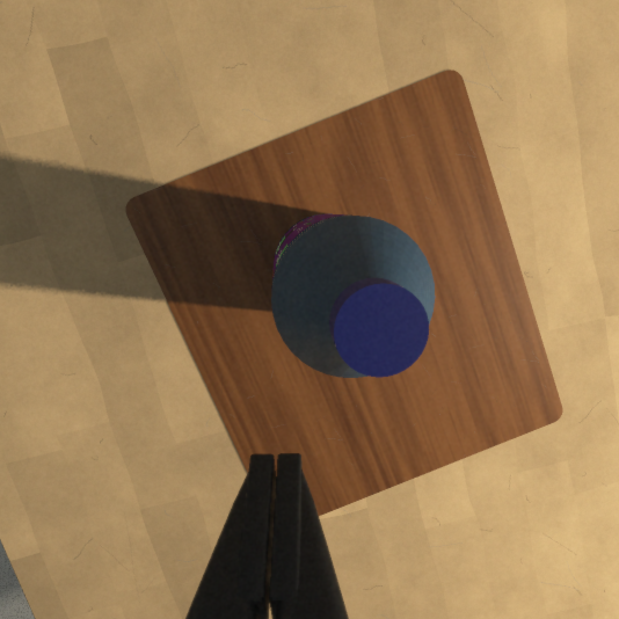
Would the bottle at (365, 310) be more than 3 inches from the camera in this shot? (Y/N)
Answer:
Y
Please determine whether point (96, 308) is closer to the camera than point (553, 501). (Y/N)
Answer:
Y
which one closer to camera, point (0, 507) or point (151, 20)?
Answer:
point (151, 20)
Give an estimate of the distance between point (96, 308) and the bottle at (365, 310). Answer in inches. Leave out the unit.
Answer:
9.3
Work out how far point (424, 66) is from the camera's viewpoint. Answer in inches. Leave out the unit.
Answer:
12.0
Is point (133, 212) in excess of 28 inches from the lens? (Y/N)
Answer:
N
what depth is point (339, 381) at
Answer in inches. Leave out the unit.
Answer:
13.5
